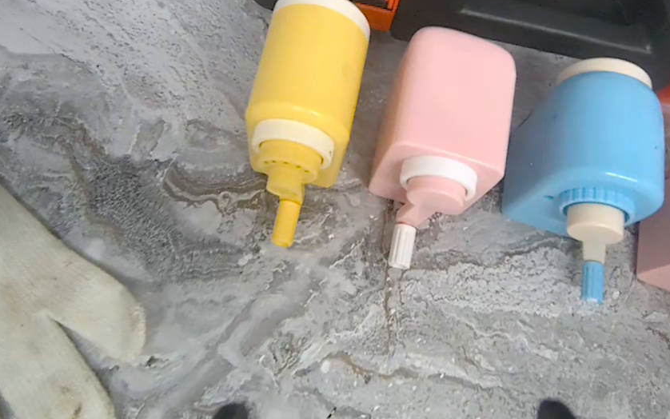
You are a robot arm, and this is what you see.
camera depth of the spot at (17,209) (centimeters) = 27.3
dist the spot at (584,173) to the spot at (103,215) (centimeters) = 23.2
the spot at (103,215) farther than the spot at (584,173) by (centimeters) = 5.2
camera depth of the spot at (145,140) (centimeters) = 29.5
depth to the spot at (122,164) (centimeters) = 29.1
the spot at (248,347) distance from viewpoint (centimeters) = 27.5
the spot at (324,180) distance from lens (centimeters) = 28.6
